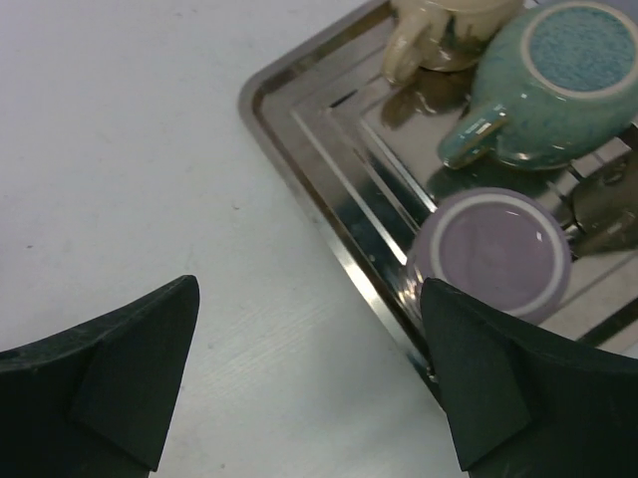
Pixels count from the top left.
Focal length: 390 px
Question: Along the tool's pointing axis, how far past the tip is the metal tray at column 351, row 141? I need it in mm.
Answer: Around 200 millimetres.

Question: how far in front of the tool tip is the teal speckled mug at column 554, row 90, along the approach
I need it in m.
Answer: Around 0.14 metres.

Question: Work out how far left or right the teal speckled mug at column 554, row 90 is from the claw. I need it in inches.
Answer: Right by 6 inches.

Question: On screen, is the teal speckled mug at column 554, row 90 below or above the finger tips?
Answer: Above.

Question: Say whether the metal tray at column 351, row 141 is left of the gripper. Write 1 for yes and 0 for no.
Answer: 0

